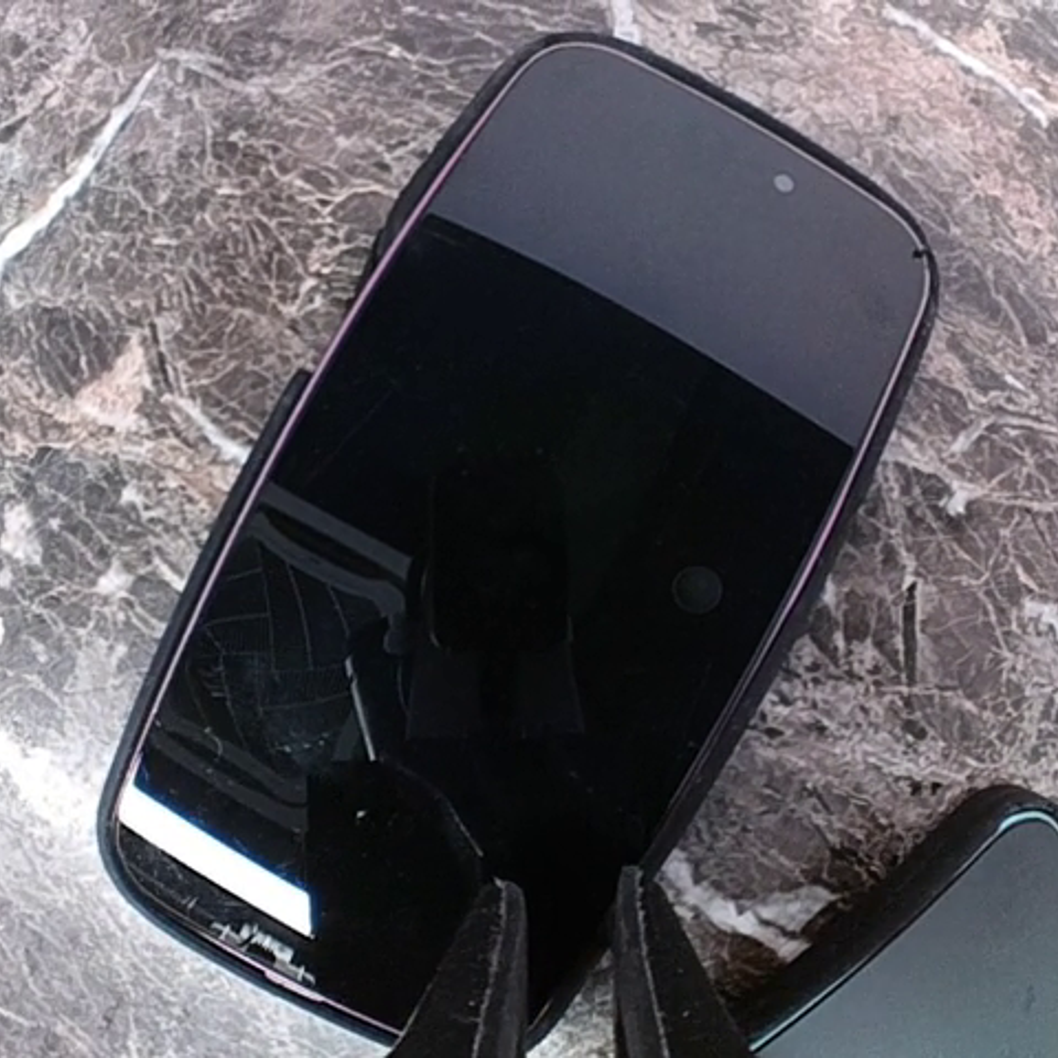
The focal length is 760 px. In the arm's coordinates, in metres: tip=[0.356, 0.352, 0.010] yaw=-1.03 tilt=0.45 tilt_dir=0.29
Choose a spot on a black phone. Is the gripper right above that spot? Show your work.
Black phone: at (521, 549)
Where the gripper would land: (564, 897)
Offset right in the picture ≈ -0.006 m
Offset up in the picture ≈ 0.049 m
Picture right, in the arm's axes = (cos(yaw), sin(yaw)) = (cos(-1.03), sin(-1.03)) = (0.515, -0.857)
Picture up, in the arm's axes = (-sin(yaw), cos(yaw)) = (0.857, 0.515)
Move = offset right * picture right + offset up * picture up = -0.006 * (0.515, -0.857) + 0.049 * (0.857, 0.515) = (0.039, 0.030) m
Target = tip + move = (0.356, 0.352) + (0.039, 0.030) = (0.395, 0.382) m
Distance to move = sqrt(0.039^2 + 0.030^2) = 0.049 m
Lined up (within 0.02 m)? 0.049 >= 0.02, so no
